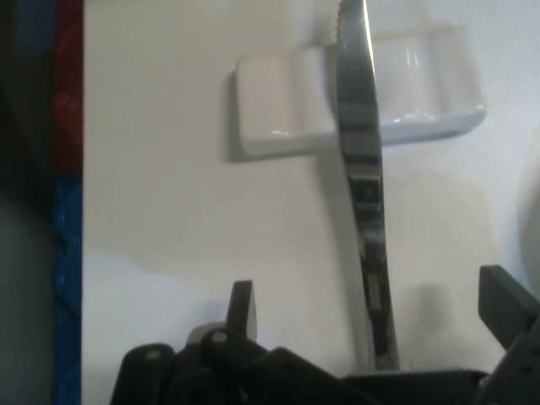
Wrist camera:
Input: What's the distance between the surface at <251, 270> and the knife seen at <364, 211>? Answer in inches. A rough figure will do. Format: JSON
Output: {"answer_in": 2}
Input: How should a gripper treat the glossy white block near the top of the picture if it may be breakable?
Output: It should grip it gently by its sides and set it down softly so it doesn't chip.
Input: From where this photo was taken, how far away is the knife seen at <364, 211>? Answer in inches. A rough figure will do. Format: JSON
Output: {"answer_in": 9}
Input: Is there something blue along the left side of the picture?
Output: Yes, there is a blue strip at the lower left.
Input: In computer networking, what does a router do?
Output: A router forwards data between different networks, such as a home network and the internet.
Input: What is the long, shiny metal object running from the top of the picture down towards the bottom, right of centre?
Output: It is a table knife.
